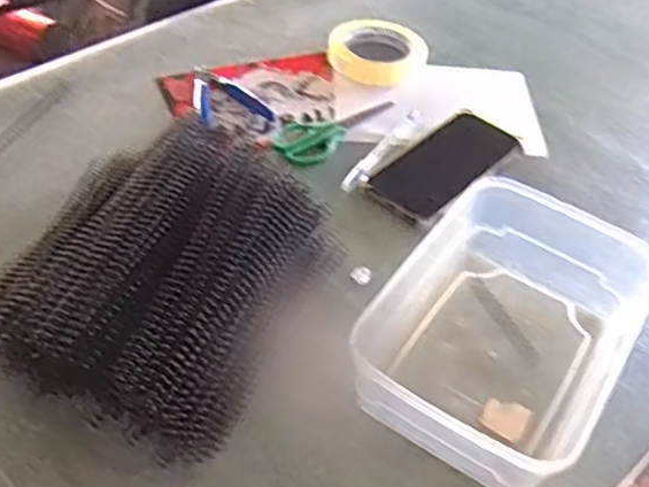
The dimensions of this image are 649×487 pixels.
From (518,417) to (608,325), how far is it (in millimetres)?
119

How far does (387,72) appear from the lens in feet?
2.746

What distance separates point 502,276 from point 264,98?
32.5cm

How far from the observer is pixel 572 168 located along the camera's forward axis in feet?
2.433

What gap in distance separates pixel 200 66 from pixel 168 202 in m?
0.317

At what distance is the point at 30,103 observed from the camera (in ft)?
2.467

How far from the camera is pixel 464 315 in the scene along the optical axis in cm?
59.1

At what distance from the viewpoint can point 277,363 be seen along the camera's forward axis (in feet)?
1.761

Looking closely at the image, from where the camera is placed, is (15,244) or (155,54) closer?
(15,244)

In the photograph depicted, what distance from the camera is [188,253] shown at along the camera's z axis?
0.520 metres

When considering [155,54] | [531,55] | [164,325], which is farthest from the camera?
[531,55]

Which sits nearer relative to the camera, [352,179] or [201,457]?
[201,457]

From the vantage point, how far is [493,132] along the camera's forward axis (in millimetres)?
764

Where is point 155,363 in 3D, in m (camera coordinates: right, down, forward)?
(-0.107, 0.076, 0.471)

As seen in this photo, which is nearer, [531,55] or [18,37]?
[531,55]

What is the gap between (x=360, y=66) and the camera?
0.841 m

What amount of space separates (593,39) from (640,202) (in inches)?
14.08

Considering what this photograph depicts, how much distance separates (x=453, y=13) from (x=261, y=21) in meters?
0.246

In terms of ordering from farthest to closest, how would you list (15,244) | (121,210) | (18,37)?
(18,37) → (15,244) → (121,210)

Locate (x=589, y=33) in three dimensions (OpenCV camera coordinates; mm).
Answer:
(346, -274, 986)

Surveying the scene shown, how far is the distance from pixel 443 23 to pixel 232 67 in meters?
0.276

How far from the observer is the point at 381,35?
881mm

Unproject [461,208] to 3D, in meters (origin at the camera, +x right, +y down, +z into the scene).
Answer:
(0.108, -0.028, 0.593)
